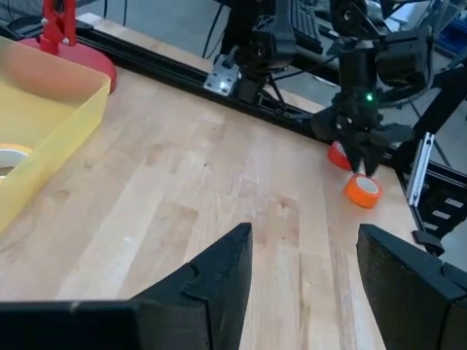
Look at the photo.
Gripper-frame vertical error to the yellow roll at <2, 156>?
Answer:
down by 1.3 in
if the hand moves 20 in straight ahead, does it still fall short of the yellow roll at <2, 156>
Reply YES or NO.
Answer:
NO
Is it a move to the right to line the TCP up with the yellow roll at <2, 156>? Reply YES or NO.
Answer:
NO
